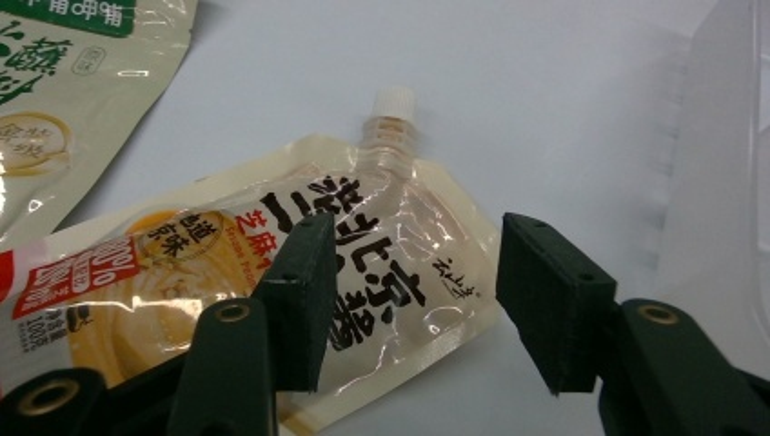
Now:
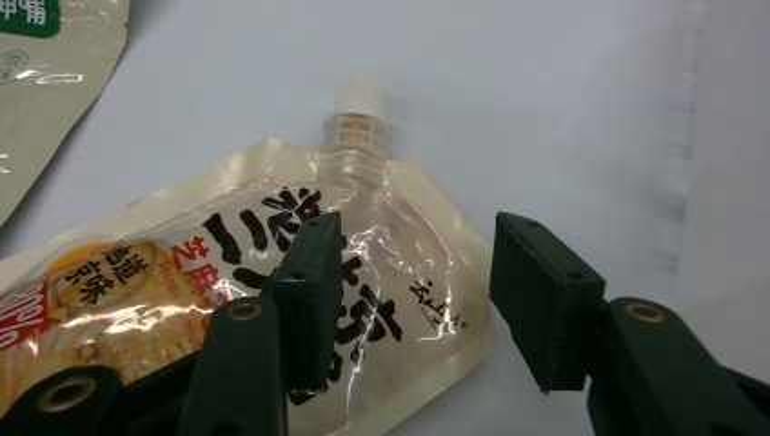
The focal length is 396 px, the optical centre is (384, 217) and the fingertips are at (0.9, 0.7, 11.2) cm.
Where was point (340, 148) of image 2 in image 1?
[377, 145]
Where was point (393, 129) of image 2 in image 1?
[419, 134]
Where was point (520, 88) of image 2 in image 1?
[528, 107]
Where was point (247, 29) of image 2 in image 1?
[295, 41]
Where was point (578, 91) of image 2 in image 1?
[577, 113]
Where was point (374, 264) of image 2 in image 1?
[402, 244]
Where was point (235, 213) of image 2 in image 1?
[286, 193]
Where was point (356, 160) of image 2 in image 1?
[390, 156]
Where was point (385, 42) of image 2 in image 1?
[414, 60]
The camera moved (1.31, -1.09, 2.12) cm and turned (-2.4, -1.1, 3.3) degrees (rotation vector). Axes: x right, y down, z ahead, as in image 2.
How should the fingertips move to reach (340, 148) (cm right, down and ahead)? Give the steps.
Same point in image 1: (377, 145)
Lens distortion: small
Without the rotation = (377, 145) rotated by (2.4, 1.1, -3.3) degrees = (380, 128)
Parallax in x = 380 - 340 = 40 px
Pixels from centre = 380 - 384 = -4 px
Depth = (focal length × move right - pixels from centre × move ahead) / parallax = (396 × 1.31 - (-4) × 2.12) / 40 = (518.76 - (-8.48)) / 40 = 527.24 / 40 = 13.2 cm
Right of the camera = (x - centre x) × depth / focal length = (340 - 384) × 13.2 / 396 = -1.5 cm
Down from the camera = (y - centre y) × depth / focal length = (148 - 217) × 13.2 / 396 = -2.3 cm
From the fingertips = (right, down, depth) - fingertips = (-1.5, -2.3, 13.2) - (0.9, 0.7, 11.2) = (-2.4, -3.0, 2.0) cm
Between the fingers? no
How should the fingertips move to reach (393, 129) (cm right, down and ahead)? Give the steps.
Same point in image 1: (419, 134)
Lens distortion: small
Without the rotation = (419, 134) rotated by (2.4, 1.1, -3.3) degrees = (422, 114)
Parallax in x = 422 - 393 = 29 px
Pixels from centre = 422 - 384 = 38 px
Depth = (focal length × move right - pixels from centre × move ahead) / parallax = (396 × 1.31 - 38 × 2.12) / 29 = (518.76 - 80.56) / 29 = 438.2 / 29 = 15.1 cm
Right of the camera = (x - centre x) × depth / focal length = (393 - 384) × 15.1 / 396 = 0.3 cm
Down from the camera = (y - centre y) × depth / focal length = (129 - 217) × 15.1 / 396 = -3.4 cm
From the fingertips = (right, down, depth) - fingertips = (0.3, -3.4, 15.1) - (0.9, 0.7, 11.2) = (-0.6, -4.1, 3.9) cm
Between the fingers? no
